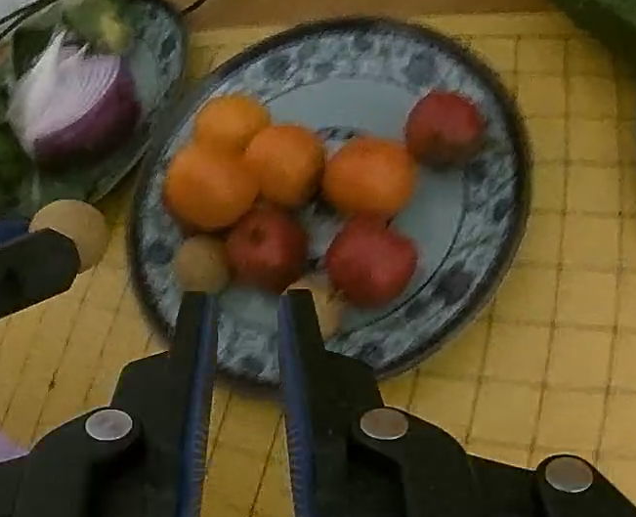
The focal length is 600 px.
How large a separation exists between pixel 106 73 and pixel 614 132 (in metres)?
0.234

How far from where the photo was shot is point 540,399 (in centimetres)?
19.9

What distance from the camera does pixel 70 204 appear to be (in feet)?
0.563

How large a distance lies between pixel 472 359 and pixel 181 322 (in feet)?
0.442

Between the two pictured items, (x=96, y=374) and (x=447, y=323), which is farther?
(x=96, y=374)

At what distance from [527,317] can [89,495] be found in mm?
178

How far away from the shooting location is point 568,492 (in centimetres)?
7.3

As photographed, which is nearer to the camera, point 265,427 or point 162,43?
point 265,427

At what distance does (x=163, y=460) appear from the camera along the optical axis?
0.079 metres

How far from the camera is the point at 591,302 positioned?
0.205 m

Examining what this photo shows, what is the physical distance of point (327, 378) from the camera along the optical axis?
0.097 m

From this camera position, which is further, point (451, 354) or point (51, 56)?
point (51, 56)

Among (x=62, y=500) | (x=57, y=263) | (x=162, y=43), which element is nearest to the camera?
(x=62, y=500)

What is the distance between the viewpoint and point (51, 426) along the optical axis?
0.845ft

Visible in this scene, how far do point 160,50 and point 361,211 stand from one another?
18.2cm

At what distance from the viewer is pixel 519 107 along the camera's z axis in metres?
0.244

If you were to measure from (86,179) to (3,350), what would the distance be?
0.340 ft

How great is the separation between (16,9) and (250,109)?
28.7 centimetres

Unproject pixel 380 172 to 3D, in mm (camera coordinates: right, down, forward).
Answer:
(23, -31, 216)

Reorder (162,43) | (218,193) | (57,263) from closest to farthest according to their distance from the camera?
1. (57,263)
2. (218,193)
3. (162,43)

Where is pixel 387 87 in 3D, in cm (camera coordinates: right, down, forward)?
(3.2, -7.6, 26.4)

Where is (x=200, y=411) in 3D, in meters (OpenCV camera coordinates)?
(-0.017, 0.024, 0.089)

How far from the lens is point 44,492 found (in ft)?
0.216
